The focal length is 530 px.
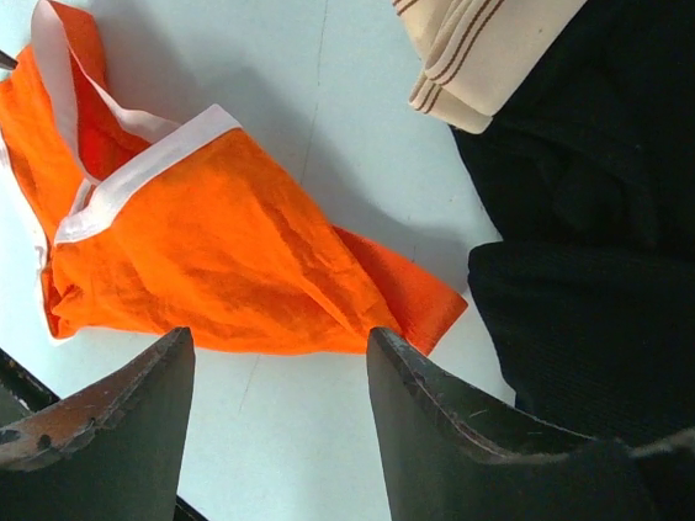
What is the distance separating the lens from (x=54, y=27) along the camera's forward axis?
292mm

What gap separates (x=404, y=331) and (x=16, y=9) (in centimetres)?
35.0

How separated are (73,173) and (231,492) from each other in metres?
0.242

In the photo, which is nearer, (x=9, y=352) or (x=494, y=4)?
(x=494, y=4)

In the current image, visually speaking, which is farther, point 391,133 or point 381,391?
point 391,133

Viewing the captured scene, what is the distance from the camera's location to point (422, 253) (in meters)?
0.252

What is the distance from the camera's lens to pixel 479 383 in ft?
0.822

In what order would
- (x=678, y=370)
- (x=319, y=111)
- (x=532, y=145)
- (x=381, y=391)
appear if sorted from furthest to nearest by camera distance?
(x=319, y=111)
(x=532, y=145)
(x=678, y=370)
(x=381, y=391)

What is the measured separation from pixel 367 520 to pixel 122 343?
20.3 centimetres

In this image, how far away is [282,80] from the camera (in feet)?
0.882

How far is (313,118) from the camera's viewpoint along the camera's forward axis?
265 mm

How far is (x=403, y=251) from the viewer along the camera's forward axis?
0.841ft

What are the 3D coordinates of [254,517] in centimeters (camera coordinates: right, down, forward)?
(-6.0, 16.7, 33.2)

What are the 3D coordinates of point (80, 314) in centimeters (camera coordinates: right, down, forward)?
(-18.0, 3.7, 33.8)

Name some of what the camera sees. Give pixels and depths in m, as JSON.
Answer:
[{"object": "black garment", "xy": [643, 224], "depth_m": 0.186}, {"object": "underwear", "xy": [212, 249], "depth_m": 0.274}]

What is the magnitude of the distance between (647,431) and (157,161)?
0.761 feet

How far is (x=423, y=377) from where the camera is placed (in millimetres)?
104

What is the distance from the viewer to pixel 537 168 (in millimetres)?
209
